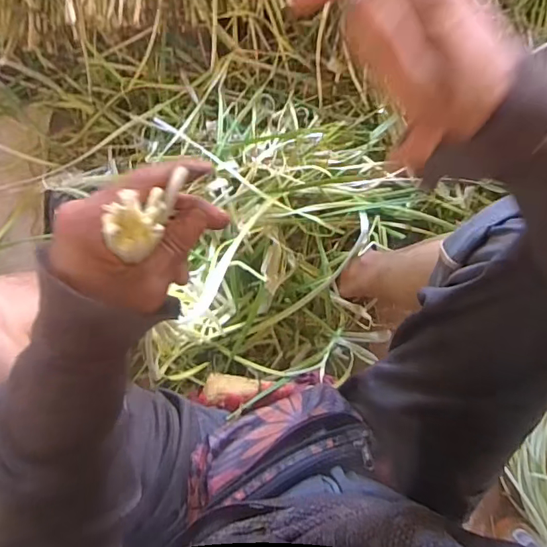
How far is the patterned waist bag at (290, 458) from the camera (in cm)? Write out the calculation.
Endpoints: (189, 476), (368, 428)
Physical size ≈ 19.0 cm
Size in pixels = sqrt((368 - 189)^2 + (476 - 428)^2) = 185 px
Focal length ≈ 480 px
Distance = focal length * physical size / size in pixels = 480 * 19.0 / 185 = 49.3 cm
